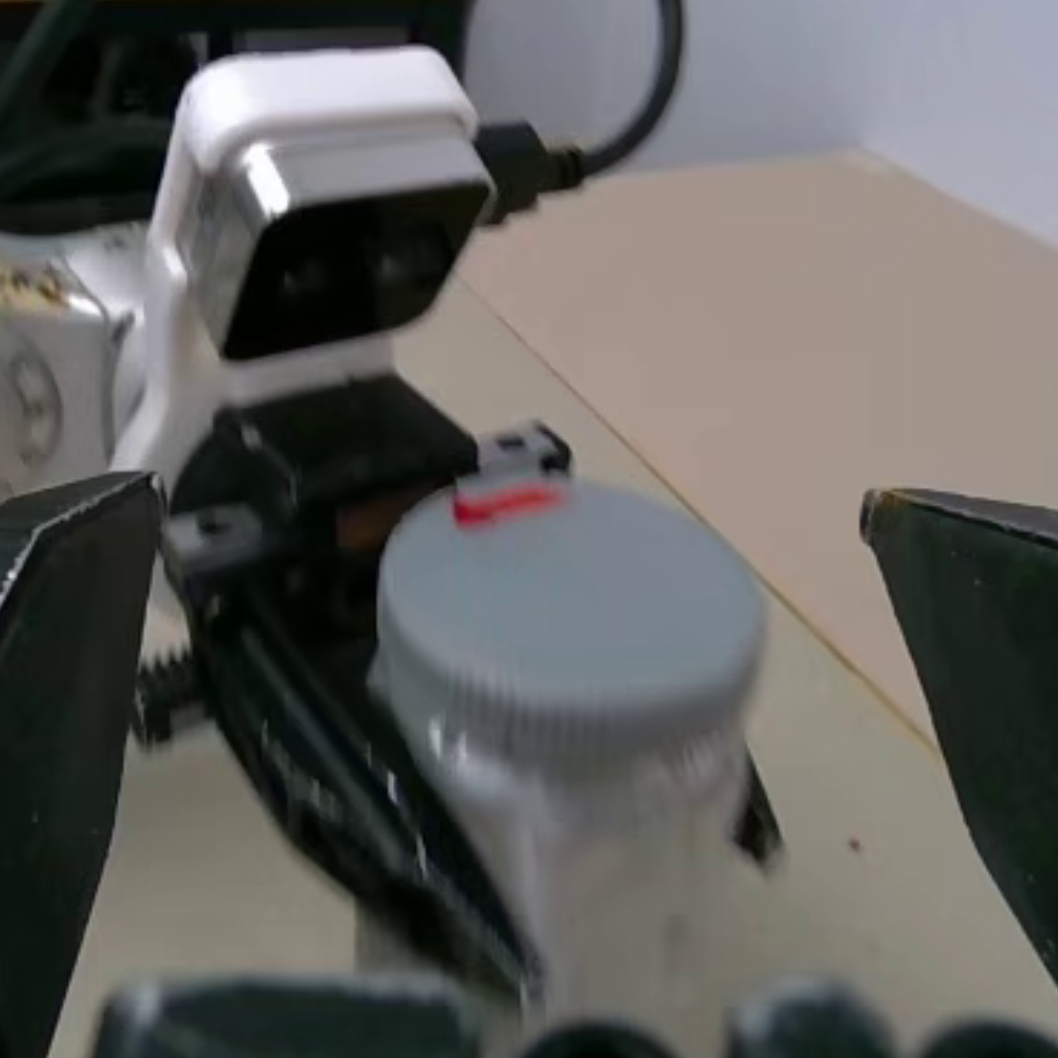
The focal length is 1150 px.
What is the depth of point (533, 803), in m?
0.12
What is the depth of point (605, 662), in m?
0.13
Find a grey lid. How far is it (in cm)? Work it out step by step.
Location: (590, 625)
Endpoints: (380, 621), (763, 621)
Span in the image = 763 - 380 = 383 px
Physical span ≈ 4.6 cm
Depth = focal length × physical span / span in the image = 1150 × 4.6 / 383 = 13.8 cm
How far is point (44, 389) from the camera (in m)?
0.24
